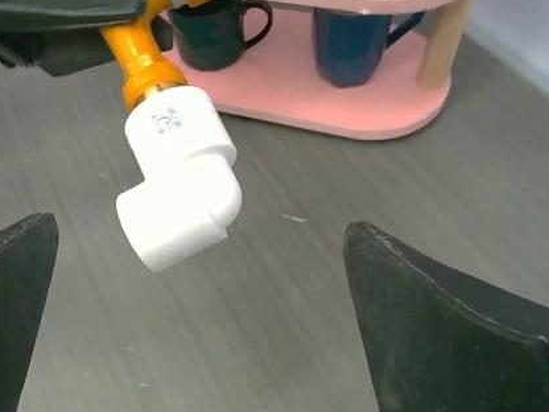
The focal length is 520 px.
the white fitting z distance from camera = 7.2 in
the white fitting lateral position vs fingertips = 0.3 in left
